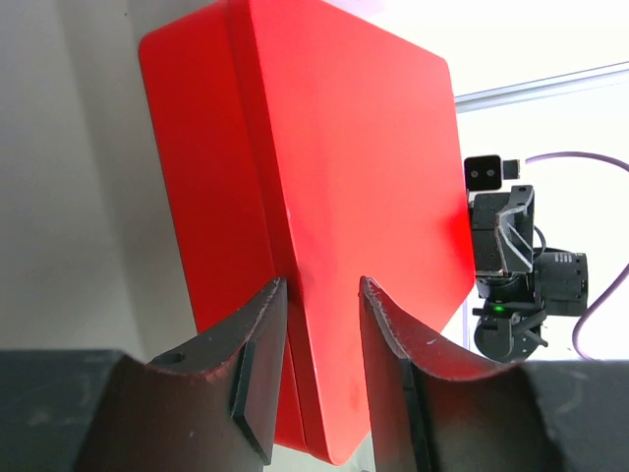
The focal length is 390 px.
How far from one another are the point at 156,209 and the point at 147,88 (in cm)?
5.1

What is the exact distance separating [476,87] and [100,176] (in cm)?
74.0

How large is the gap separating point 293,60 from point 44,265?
11.9 centimetres

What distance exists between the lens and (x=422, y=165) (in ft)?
0.92

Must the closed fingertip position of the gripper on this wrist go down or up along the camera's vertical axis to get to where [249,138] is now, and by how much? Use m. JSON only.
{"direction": "up", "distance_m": 0.057}

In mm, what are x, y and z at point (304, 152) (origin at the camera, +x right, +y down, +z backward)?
(-6, -35, -160)

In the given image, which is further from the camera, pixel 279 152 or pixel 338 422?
pixel 338 422

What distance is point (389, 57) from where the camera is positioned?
242 mm

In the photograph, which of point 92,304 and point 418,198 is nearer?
point 92,304

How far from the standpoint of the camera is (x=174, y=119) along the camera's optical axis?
0.525 feet

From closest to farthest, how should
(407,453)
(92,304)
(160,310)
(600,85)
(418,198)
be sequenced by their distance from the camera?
(407,453) < (92,304) < (160,310) < (418,198) < (600,85)

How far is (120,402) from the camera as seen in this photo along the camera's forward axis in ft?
0.11

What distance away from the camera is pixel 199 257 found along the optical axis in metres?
0.17

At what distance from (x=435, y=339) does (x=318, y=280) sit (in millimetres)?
85

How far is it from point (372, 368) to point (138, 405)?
0.233 ft

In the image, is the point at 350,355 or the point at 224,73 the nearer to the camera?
the point at 224,73

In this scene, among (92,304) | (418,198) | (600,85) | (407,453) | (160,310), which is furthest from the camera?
(600,85)

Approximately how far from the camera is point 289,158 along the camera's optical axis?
0.497 feet

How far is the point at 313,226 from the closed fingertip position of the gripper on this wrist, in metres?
0.03

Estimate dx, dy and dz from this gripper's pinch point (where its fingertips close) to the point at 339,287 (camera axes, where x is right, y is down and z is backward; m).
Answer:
(0.008, 0.005, -0.030)

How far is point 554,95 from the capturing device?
70.0 cm

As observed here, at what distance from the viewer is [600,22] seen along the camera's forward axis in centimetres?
59.6

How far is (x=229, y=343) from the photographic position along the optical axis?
83 mm

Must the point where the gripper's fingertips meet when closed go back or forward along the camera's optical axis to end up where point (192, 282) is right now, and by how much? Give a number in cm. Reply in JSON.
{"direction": "forward", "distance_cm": 2.5}

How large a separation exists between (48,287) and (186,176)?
0.07 metres

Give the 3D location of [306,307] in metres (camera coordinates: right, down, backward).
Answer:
(-0.005, 0.029, -0.157)

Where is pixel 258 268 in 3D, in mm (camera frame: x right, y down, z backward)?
(-25, 13, -160)
